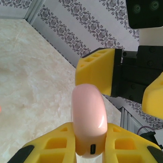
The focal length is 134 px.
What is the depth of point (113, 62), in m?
0.158
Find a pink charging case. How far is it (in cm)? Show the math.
Pixel: (88, 118)
Edges: (73, 122), (106, 118)
Size in the image = sqrt((106 - 73)**2 + (122 - 118)**2) = 33 px
Actual size ~ 1.9 cm
Distance = focal length * actual size / size in the image = 134 * 1.9 / 33 = 7.7 cm
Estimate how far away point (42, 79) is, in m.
0.483
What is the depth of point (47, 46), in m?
0.654
